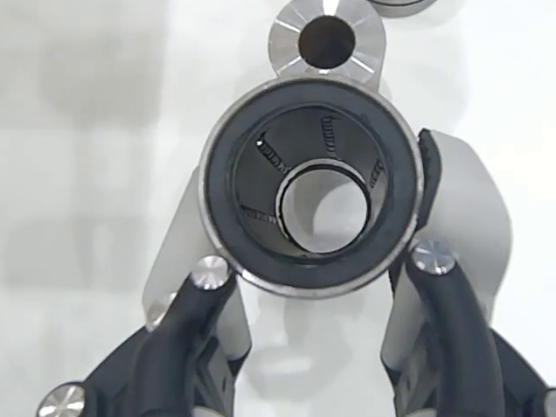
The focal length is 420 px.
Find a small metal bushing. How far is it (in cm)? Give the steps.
Position in the image: (328, 38)
Edge pixels: (271, 27), (385, 42)
Size in the image = sqrt((385 - 271)^2 + (42 - 27)^2) = 115 px
Physical size ≈ 3.7 cm
Depth = focal length * physical size / size in the image = 420 * 3.7 / 115 = 13.5 cm
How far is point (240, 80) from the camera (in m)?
0.186
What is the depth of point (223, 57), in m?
0.188
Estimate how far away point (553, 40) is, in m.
0.175
